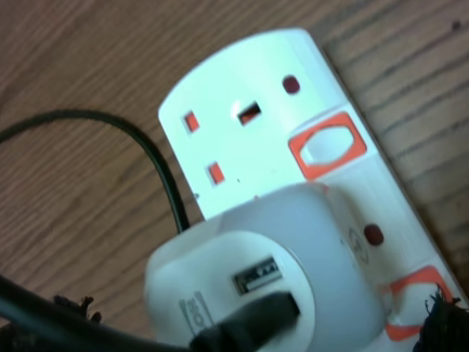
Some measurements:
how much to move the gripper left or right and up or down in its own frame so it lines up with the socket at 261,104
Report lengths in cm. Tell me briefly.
The gripper should go 0.1 cm right and 4.7 cm up.
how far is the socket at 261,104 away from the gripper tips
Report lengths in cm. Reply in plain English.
Straight-line range from the fingertips to the socket at 261,104: 6.9 cm.
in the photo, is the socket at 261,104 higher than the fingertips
Yes.
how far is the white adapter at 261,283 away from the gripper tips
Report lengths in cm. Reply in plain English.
Straight-line range from the fingertips to the white adapter at 261,283: 1.5 cm.
